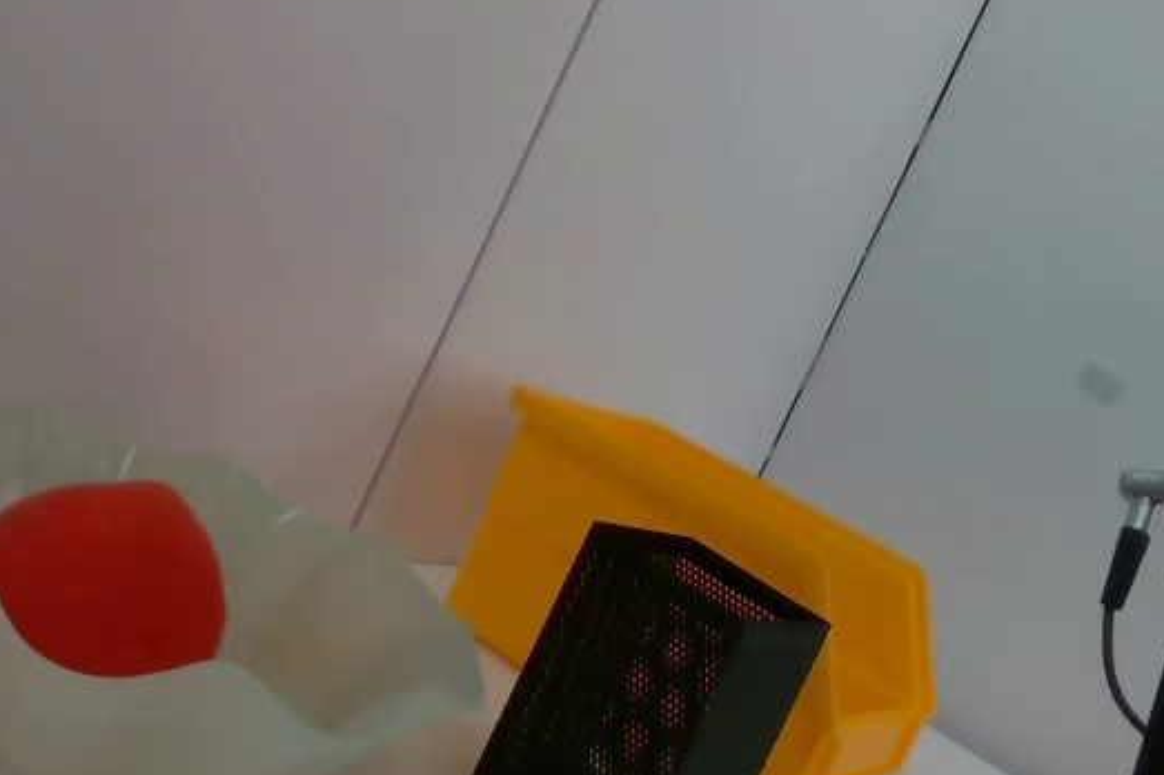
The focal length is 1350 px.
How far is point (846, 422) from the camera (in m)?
1.012
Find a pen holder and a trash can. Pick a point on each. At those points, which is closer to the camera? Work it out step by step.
Pen holder: pixel (650, 704), depth ~ 45.7 cm
Trash can: pixel (686, 515), depth ~ 60.3 cm
Depths: 45.7 < 60.3
Answer: pen holder
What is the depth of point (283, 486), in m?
0.638
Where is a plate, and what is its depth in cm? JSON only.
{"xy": [352, 658], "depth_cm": 50.0}
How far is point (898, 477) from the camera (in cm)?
99.0
